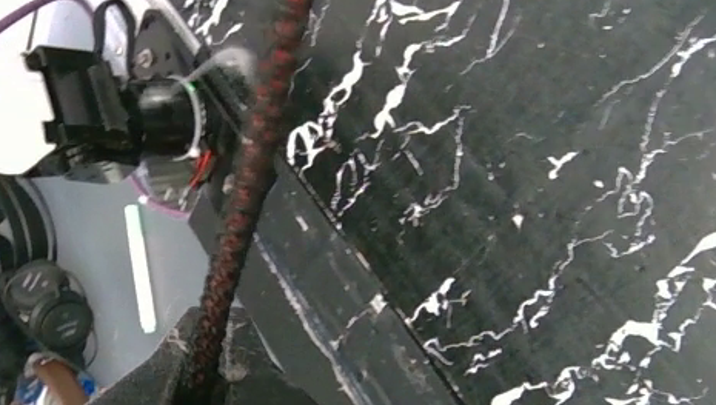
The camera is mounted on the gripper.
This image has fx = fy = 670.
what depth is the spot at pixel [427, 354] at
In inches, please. About 15.7 in
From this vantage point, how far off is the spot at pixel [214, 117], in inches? About 19.7 in
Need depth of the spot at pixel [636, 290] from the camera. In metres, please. About 0.311 m
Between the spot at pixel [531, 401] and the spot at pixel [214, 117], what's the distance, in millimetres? About 295 mm
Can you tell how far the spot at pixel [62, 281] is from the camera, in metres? About 0.719 m
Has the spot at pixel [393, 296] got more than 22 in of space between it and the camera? No
